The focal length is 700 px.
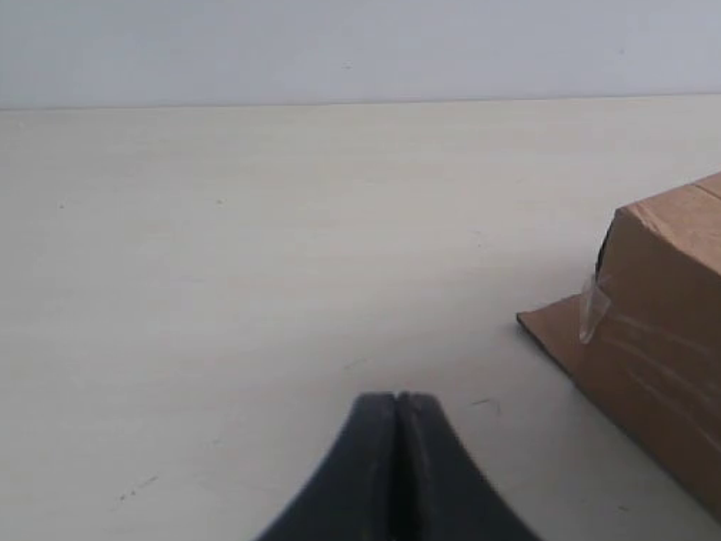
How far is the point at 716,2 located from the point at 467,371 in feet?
1.51

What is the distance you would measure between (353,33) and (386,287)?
0.29 m

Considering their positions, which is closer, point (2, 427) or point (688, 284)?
point (688, 284)

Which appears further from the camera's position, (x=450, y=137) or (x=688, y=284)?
(x=450, y=137)

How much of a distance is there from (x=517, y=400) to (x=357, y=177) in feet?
0.81

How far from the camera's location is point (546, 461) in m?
0.32

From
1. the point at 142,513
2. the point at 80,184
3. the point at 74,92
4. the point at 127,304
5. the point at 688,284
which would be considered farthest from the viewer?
the point at 74,92

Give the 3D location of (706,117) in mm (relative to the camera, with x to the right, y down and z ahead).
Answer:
(308, -136, 615)

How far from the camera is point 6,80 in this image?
63.9 centimetres

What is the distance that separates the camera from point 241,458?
0.33m

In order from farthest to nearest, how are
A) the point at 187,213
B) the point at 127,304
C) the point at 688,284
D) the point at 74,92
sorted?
the point at 74,92 > the point at 187,213 > the point at 127,304 > the point at 688,284

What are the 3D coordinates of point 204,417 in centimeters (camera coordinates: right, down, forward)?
(-7.5, 7.1, 34.9)

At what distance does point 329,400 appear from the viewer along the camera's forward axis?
13.94 inches

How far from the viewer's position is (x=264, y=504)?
0.31 metres

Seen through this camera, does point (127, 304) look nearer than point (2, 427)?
No

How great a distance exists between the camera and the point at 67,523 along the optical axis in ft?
1.00

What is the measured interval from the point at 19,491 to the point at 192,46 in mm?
420

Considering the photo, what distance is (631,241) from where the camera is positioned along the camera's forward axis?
0.29 metres

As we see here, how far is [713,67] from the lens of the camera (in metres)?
0.65

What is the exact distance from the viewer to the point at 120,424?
0.35m

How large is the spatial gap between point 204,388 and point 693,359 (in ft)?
0.76

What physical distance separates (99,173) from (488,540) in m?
0.54

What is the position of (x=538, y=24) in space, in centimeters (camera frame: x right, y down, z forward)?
(15.9, -21.9, 61.9)
